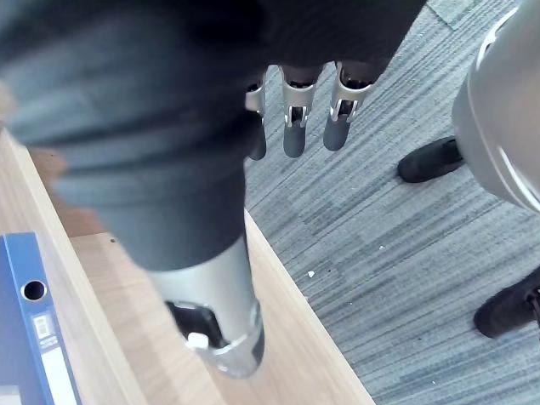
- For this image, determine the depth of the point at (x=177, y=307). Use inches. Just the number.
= 2.4
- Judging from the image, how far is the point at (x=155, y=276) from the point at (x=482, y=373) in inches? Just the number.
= 28.5
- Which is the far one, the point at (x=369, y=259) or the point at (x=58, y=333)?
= point at (x=369, y=259)
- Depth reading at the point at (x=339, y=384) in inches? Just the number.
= 22.6
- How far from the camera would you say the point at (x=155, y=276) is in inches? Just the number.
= 2.3
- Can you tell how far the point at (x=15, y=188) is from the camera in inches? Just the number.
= 13.5
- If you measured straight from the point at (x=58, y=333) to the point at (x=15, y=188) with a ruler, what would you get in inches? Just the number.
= 8.1
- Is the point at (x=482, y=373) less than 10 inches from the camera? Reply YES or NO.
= NO
